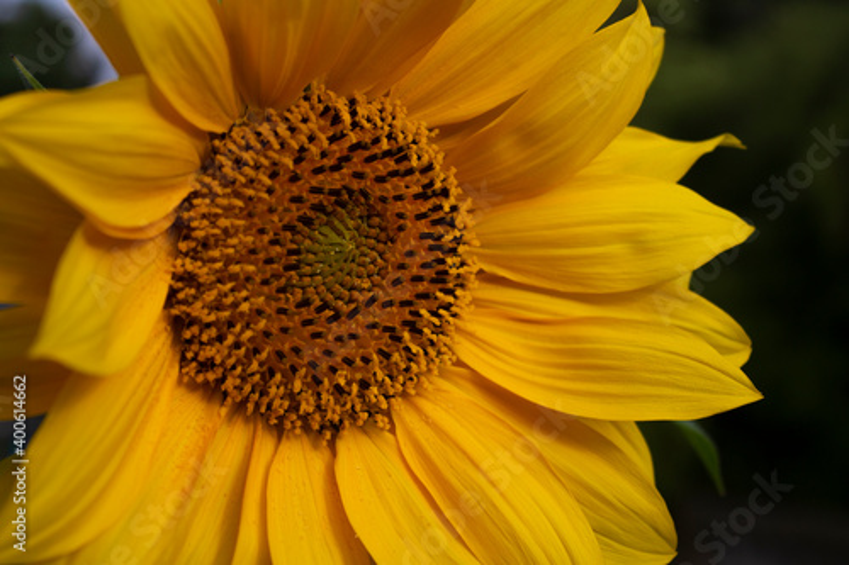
The flower center disc sits 28.6 centimeters from the camera.
Tip to tip, the yellow petal at (605, 367) measures about 6.9 centimeters.
The true width of the yellow petal at (605, 367) is 2.3 centimeters.
The camera is separated from the yellow petal at (605, 367) by 30.1 centimeters.
From the yellow petal at (605, 367) to the flower center disc at (321, 263) it is 6.9 centimeters.
